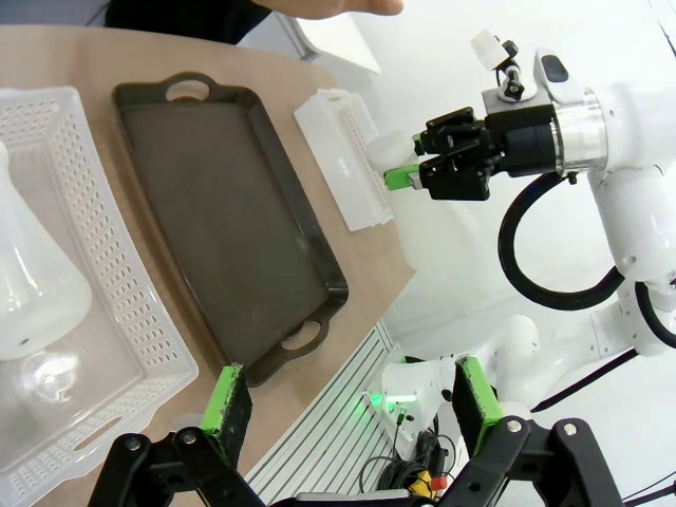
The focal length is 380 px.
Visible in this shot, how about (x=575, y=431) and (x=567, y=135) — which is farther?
(x=567, y=135)

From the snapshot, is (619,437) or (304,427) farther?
(619,437)

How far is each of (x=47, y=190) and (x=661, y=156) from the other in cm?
61.1

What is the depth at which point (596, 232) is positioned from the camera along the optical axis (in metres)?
1.366

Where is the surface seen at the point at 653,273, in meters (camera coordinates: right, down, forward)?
(0.340, 0.016, 0.313)

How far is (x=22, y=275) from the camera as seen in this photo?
20.0 cm

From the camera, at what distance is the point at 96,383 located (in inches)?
11.28

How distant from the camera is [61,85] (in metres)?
0.326

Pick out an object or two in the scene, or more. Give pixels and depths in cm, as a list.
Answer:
- dark tray (227, 210): 49.5 cm

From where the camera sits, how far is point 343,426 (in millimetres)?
778

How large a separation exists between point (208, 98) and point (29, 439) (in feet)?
1.630

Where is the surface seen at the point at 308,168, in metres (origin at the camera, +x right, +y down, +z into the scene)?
(-0.054, -0.168, 0.706)

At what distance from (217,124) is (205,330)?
306 millimetres

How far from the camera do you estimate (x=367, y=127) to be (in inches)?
33.99

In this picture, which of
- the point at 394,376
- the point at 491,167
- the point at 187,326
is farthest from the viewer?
the point at 394,376

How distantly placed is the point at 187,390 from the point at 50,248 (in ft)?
0.676

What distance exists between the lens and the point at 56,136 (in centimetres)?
28.7

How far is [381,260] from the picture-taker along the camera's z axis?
846 millimetres
